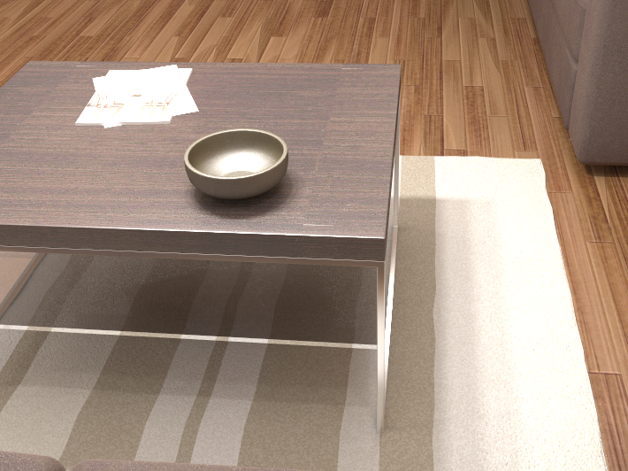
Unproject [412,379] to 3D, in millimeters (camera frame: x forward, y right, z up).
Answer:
(1964, 247, -359)

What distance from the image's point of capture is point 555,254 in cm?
236

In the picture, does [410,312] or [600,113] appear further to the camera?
[600,113]

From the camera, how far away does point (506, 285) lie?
2.25 meters

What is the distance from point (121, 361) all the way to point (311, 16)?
266 centimetres

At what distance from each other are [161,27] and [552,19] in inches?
79.6

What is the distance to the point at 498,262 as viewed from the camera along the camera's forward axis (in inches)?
92.0

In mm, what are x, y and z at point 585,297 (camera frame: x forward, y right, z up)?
(2204, 762, -173)

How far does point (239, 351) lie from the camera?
2.08 metres

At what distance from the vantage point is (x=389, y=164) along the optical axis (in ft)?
5.73

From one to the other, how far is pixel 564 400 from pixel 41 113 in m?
1.50

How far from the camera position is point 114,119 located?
78.0 inches

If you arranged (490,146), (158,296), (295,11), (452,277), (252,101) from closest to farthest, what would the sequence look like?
(158,296) < (252,101) < (452,277) < (490,146) < (295,11)

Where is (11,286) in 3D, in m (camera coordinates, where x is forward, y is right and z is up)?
(1.92, -0.74, -0.12)

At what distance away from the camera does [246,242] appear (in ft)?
5.12

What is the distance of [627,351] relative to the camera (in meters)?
2.02

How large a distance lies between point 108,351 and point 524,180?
4.92 feet

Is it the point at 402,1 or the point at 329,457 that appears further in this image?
the point at 402,1

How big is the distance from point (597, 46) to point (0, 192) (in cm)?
181

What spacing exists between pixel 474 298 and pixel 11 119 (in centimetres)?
133

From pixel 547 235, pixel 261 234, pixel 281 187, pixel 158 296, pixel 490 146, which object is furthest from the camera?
pixel 490 146

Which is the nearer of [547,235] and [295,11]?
[547,235]

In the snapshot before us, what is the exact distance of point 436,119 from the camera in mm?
3139
